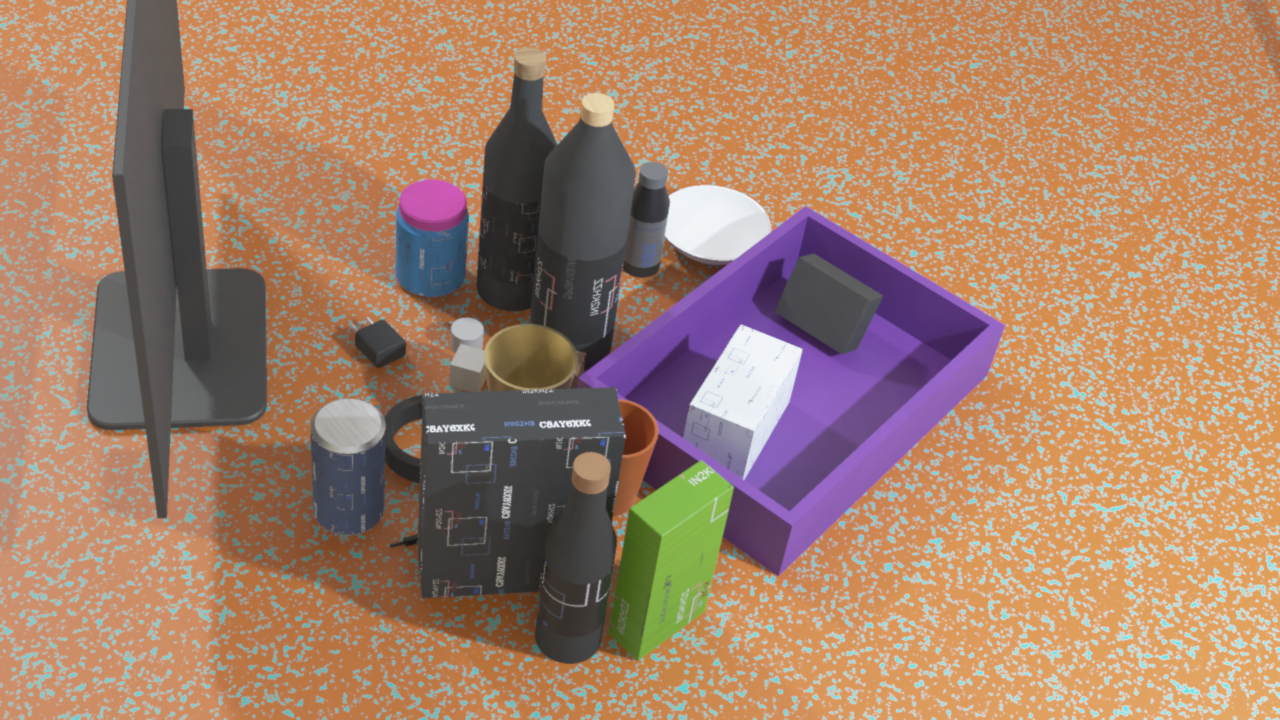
1. What is the distance between the camera and the box at (669, 559) (m)? Just the number.
1.45
2. I need to know: is the can at (348, 466) nearer the camera than the point at (447, 259) is? (Y/N)
Y
3. camera to the point at (1187, 571) distance pls
Answer in m. Just the number.
1.68
4. Of the point at (595, 495) and the point at (945, 301), which one is farther from the camera?
point at (945, 301)
